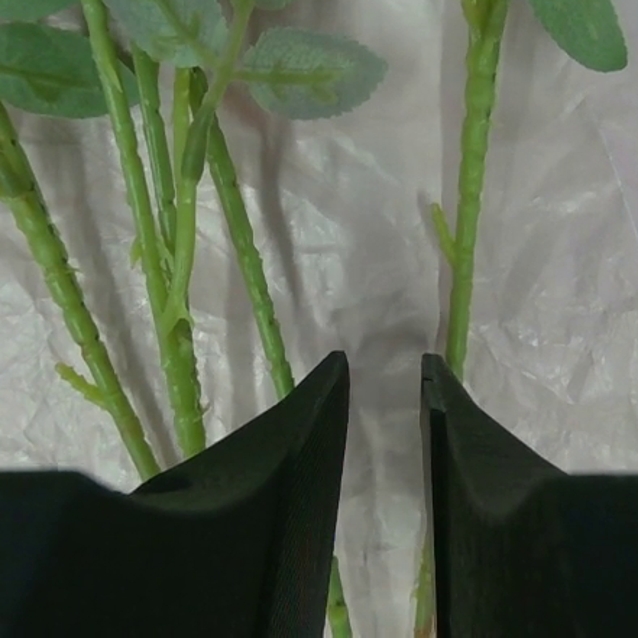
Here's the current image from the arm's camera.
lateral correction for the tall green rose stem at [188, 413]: Left 4 cm
